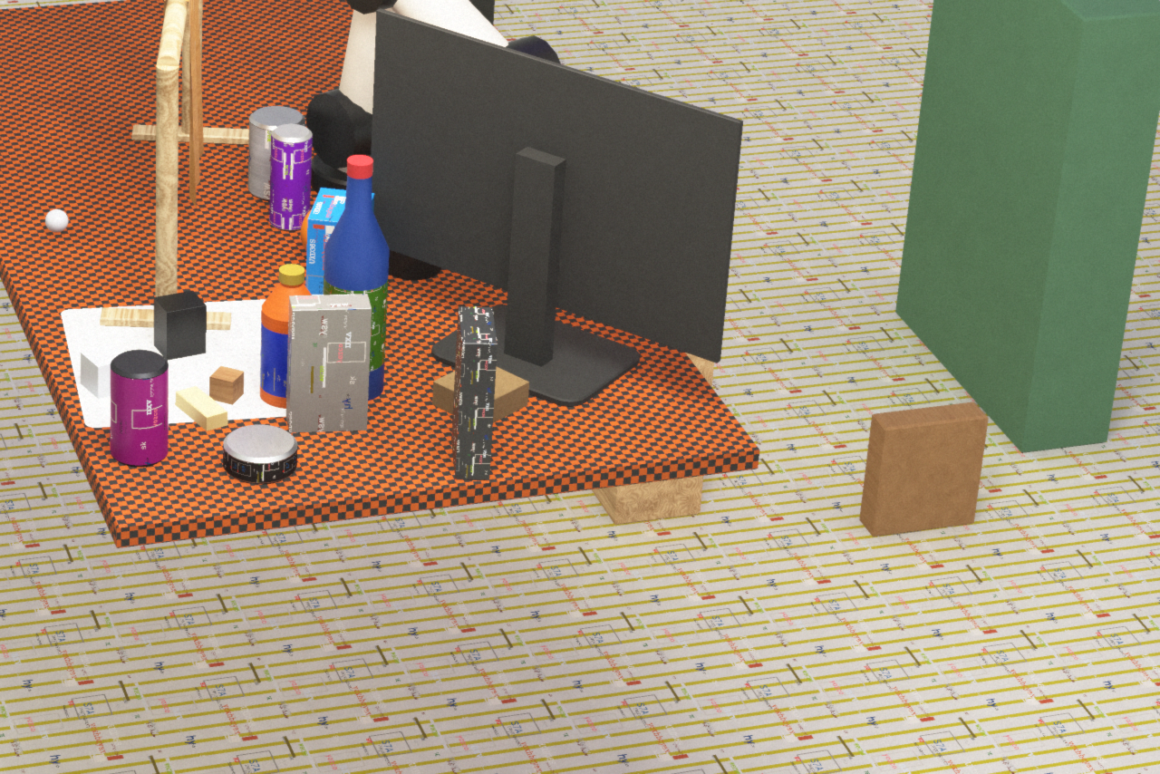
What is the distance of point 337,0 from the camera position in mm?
5143

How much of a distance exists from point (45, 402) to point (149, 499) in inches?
75.01

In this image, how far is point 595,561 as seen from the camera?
535.8 cm

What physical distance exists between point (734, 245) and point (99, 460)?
2.642 meters

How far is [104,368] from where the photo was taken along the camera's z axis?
4.009 meters

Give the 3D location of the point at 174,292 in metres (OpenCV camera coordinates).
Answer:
(-0.498, -0.116, 4.172)

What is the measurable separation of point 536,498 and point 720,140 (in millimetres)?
1692

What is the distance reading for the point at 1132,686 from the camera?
514.1 cm

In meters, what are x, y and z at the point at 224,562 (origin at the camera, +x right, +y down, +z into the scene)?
(-0.553, 0.273, 5.285)

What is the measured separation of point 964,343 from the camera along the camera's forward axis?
5908 mm

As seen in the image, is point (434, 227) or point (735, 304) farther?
point (735, 304)

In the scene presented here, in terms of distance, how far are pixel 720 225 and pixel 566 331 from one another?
0.353 m

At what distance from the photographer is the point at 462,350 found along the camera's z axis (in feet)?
12.566

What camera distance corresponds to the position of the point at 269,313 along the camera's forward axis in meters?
3.984

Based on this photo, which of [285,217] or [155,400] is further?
[285,217]

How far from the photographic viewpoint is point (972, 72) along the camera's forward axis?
576.3cm

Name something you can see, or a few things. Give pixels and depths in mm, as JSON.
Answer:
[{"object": "can", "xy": [260, 454], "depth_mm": 3865}, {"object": "box", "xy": [328, 362], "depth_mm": 3946}]

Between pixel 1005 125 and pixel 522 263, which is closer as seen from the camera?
pixel 522 263
